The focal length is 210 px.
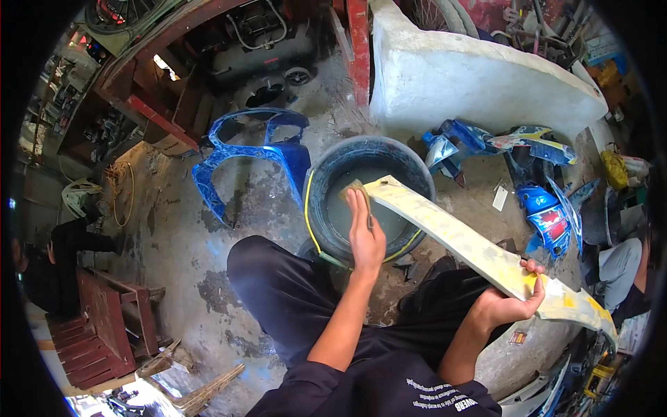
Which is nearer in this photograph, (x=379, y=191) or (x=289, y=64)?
(x=379, y=191)

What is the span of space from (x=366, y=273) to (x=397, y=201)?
0.149 metres

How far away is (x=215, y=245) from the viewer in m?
0.827

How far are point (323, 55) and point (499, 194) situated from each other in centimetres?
106.7

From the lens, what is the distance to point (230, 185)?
854 mm

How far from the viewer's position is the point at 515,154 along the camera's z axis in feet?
2.162

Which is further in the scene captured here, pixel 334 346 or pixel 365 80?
pixel 365 80

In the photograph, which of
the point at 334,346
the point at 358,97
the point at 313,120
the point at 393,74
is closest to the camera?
the point at 334,346

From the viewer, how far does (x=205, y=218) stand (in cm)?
85.3

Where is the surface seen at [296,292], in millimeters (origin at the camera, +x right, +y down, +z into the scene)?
(-69, 131, 342)

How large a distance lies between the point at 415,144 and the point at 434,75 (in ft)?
1.169

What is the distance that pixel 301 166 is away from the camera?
632 mm

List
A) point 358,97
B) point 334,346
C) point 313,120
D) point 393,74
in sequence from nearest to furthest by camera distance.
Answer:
point 334,346 → point 393,74 → point 358,97 → point 313,120

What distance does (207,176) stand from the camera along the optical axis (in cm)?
62.1

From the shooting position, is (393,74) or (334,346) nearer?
(334,346)

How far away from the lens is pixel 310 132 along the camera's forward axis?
85.4 cm

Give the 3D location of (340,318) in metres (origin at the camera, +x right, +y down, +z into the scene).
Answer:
(0.006, 0.191, 0.365)

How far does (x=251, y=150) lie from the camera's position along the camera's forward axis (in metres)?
0.558

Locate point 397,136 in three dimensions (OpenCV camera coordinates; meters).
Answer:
(0.221, -0.288, 0.723)

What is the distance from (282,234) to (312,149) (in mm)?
359

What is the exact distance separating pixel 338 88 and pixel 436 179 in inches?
23.18

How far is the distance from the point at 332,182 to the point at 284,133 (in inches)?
15.38

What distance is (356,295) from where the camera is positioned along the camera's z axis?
0.381 meters
